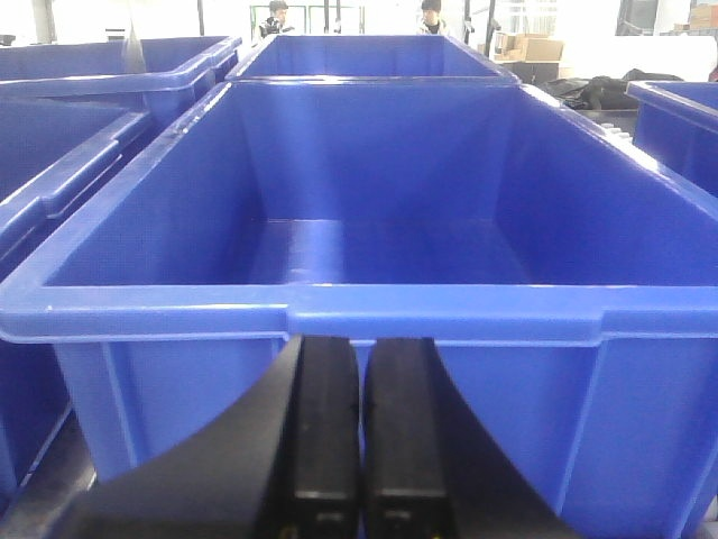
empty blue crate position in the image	(370, 308)
